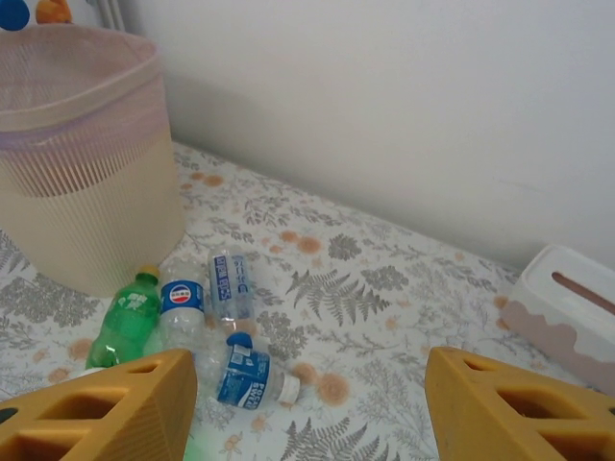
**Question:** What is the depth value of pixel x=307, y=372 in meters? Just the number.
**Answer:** 0.485

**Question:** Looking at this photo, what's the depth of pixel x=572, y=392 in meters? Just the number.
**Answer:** 0.070

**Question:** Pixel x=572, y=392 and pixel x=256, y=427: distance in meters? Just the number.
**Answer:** 0.428

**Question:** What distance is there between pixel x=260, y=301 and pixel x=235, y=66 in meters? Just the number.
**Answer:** 0.466

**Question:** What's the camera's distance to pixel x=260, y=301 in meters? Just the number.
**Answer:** 0.563

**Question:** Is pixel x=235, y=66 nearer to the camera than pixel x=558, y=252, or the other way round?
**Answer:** pixel x=558, y=252

